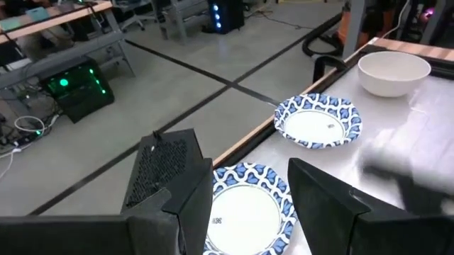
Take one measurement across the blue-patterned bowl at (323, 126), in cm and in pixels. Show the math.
Real size ≈ 18.0 cm
Opposite edges: (274, 121), (361, 121)
Size in the image = 361 − 274 = 87 px
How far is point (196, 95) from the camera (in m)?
2.232
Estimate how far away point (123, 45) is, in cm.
256.4
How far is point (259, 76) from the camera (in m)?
2.382
